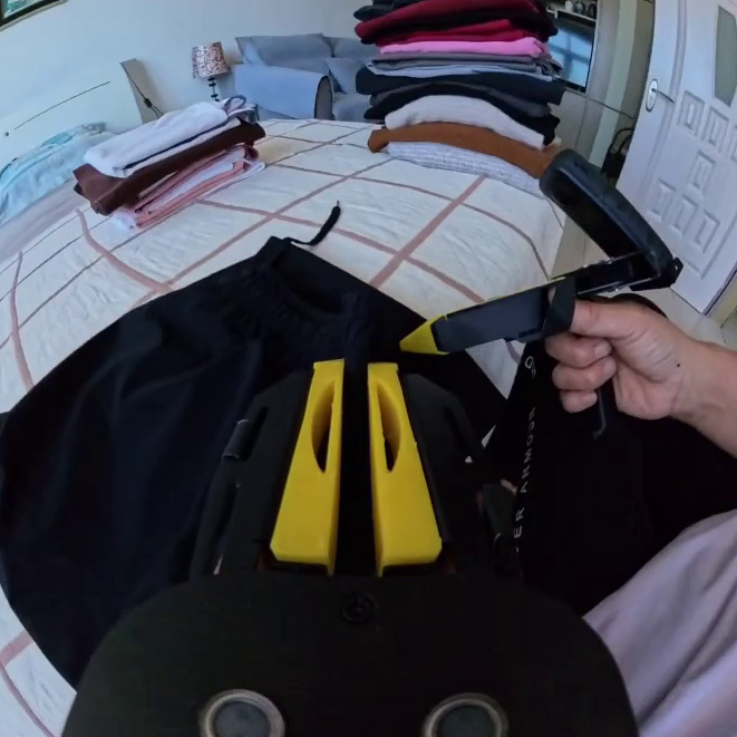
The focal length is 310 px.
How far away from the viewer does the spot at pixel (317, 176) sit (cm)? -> approx. 48.8 centimetres
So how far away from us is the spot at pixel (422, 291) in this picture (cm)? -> approx. 30.0 centimetres
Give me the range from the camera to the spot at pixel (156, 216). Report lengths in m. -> approx. 0.409 metres
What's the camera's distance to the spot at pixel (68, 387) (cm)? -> approx. 19.2 centimetres
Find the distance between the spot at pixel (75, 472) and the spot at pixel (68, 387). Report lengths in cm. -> approx. 8.2 centimetres
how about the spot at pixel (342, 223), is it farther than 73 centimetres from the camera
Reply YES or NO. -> NO
